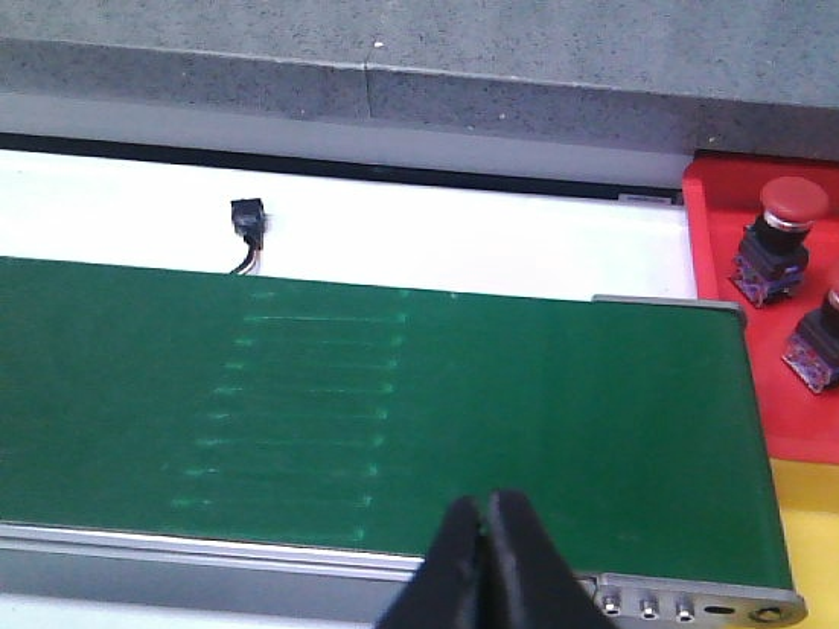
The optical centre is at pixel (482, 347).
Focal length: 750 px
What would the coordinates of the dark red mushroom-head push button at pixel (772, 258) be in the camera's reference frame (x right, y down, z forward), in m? [0.175, -0.054, 0.454]
